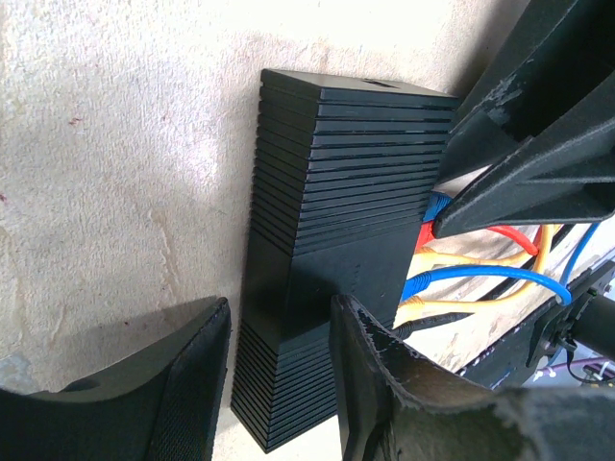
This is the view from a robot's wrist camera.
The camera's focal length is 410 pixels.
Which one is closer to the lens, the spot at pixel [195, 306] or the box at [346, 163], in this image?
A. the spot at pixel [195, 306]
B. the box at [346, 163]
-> B. the box at [346, 163]
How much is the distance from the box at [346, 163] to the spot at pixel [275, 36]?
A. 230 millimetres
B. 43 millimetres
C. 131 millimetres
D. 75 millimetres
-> B. 43 millimetres
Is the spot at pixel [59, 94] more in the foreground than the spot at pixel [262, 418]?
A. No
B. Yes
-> B. Yes
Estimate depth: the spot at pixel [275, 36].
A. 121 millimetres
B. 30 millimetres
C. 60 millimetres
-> A. 121 millimetres
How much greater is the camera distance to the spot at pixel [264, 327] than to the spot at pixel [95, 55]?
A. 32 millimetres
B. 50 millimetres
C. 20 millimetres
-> B. 50 millimetres
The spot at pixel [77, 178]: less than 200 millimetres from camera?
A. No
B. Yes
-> B. Yes
